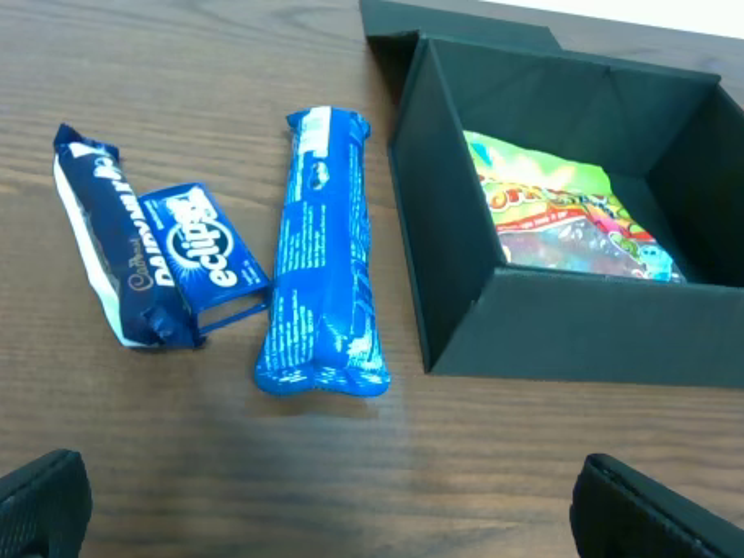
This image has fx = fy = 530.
The straight-line distance between the gripper tips and the blue packet at x=320, y=349 is five inches.
Aligning the TCP with the blue Eclipse pack at x=216, y=270 requires a shift to the left.
Measured along the approach axis, the fingertips are short of the blue Eclipse pack at x=216, y=270 by six inches.
